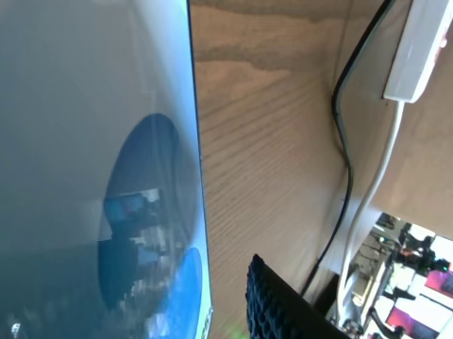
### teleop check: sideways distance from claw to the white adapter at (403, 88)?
right by 8.0 in

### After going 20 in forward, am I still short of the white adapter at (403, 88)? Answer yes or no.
no

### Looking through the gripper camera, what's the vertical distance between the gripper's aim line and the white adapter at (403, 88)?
up by 0.6 in

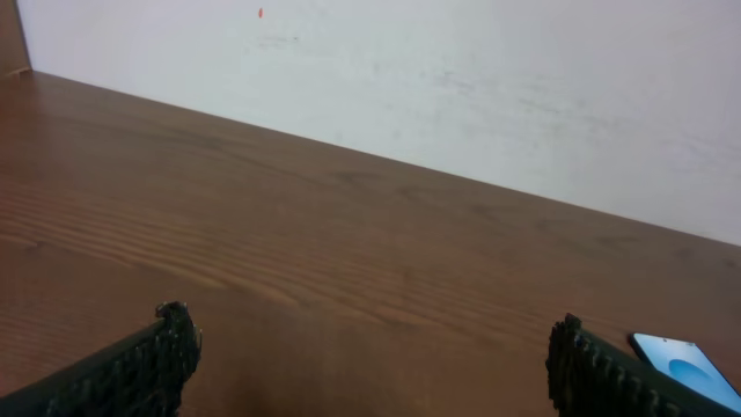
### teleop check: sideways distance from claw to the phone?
right by 11.5 in

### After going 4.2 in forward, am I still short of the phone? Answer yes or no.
yes

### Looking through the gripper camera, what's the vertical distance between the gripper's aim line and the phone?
down by 8.4 in

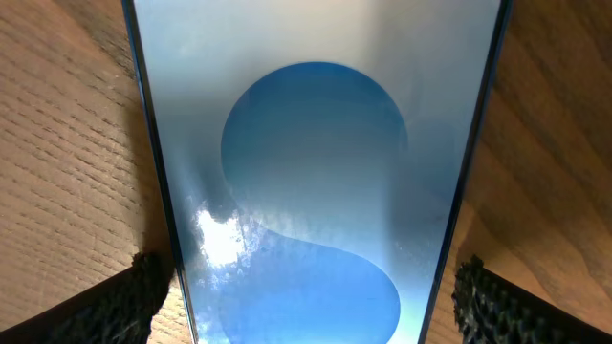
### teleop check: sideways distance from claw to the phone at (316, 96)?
right by 0.1 in

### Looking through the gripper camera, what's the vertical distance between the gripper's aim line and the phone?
up by 2.2 in

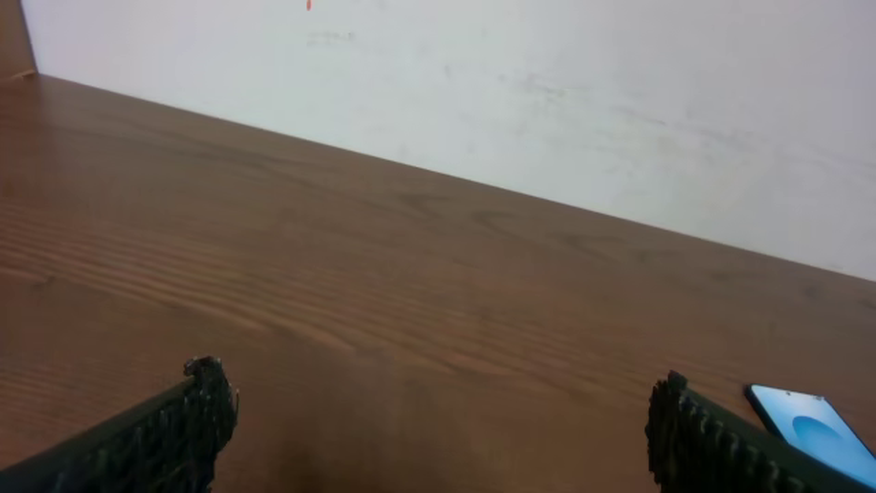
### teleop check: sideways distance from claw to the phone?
right by 11.4 in

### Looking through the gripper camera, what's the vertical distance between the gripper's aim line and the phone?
down by 8.1 in

